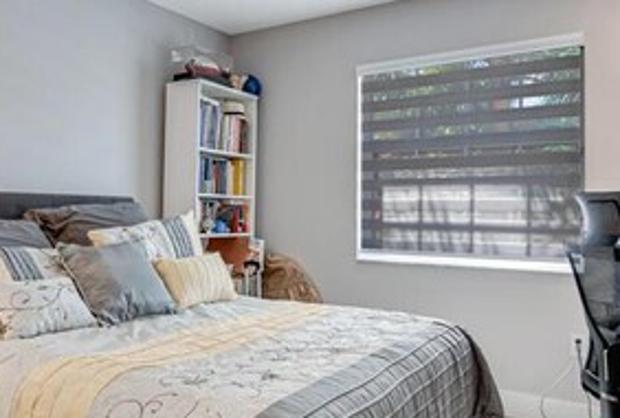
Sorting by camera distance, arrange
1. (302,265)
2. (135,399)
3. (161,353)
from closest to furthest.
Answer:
(135,399)
(161,353)
(302,265)

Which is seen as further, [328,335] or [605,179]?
[605,179]

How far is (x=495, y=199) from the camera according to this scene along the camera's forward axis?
3.64m

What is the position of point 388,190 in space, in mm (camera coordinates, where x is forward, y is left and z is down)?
(3998, -500, -124)

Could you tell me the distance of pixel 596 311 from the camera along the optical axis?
2.44 m

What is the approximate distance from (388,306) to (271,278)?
824 mm

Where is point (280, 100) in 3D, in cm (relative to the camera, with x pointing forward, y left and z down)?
(434, 23, -79)

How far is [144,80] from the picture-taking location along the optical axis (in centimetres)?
383

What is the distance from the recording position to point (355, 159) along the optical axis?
160 inches

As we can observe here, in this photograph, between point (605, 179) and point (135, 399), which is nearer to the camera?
point (135, 399)

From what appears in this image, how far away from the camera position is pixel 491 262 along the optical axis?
3.62m

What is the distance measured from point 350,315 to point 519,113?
174 centimetres

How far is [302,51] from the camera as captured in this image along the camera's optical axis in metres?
4.25

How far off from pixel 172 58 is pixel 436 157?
6.11 ft

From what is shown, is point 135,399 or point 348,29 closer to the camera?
point 135,399

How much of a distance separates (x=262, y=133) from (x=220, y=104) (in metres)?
0.43

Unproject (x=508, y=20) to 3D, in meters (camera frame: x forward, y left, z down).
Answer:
(3.52, -1.13, -1.08)

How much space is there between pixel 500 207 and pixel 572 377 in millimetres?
1007

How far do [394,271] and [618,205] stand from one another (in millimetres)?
1696

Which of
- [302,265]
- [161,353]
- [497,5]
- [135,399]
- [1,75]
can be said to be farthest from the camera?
[302,265]

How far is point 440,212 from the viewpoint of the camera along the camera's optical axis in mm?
3818

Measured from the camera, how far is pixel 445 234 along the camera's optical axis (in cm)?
381

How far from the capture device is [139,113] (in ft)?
12.5
